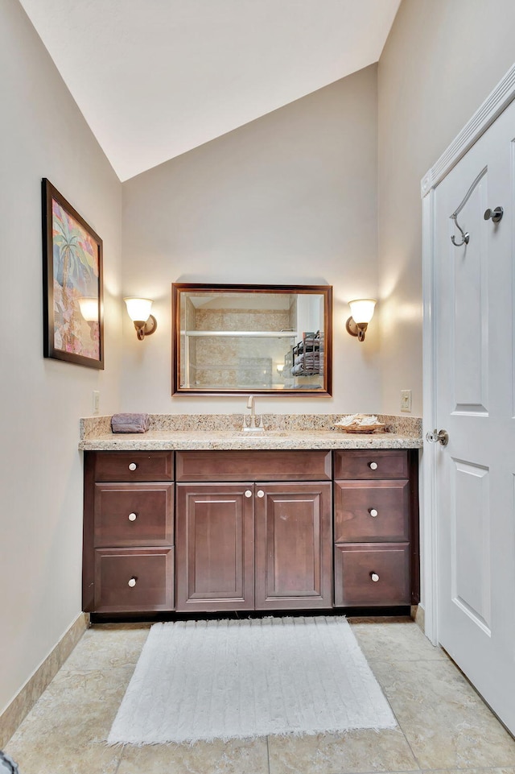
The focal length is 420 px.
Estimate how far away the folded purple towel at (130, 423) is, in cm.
226.2
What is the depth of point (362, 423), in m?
2.262
